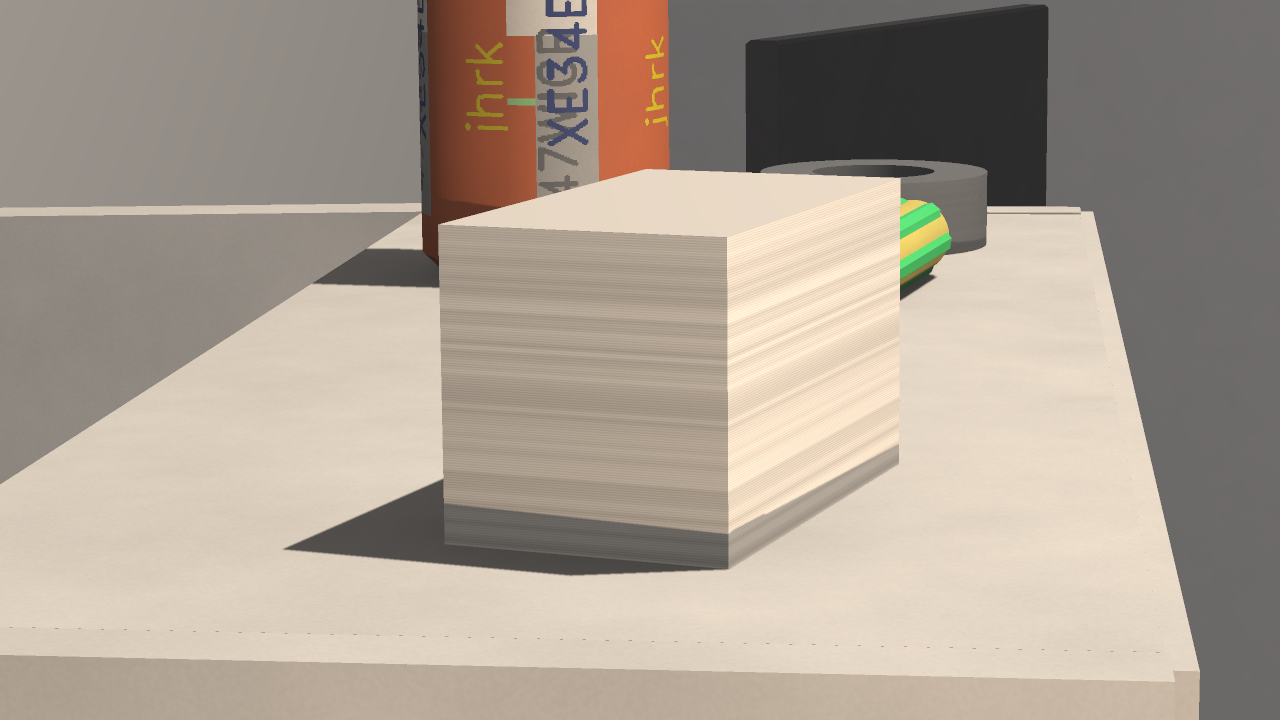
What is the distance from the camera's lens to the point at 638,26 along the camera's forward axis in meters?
0.723

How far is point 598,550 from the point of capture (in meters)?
0.452

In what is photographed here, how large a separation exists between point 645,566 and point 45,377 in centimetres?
48.0

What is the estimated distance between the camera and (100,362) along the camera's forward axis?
35.15 inches

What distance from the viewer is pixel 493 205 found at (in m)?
0.721

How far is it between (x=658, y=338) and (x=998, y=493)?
0.080m

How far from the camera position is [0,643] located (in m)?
0.405

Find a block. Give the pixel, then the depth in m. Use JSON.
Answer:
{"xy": [668, 362], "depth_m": 0.443}

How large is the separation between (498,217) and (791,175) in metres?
0.072

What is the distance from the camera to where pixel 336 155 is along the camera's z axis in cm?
390.4

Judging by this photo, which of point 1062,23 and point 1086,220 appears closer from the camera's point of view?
point 1086,220

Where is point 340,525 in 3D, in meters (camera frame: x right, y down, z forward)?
(-0.047, 0.026, 0.476)

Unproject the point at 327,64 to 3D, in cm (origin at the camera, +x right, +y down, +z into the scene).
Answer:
(-39.8, -37.6, 387.3)

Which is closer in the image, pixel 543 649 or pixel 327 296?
pixel 543 649

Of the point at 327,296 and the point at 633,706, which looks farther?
the point at 327,296

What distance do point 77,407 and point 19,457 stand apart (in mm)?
23

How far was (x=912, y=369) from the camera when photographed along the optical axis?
0.610 meters

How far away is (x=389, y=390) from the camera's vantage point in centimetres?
59.3
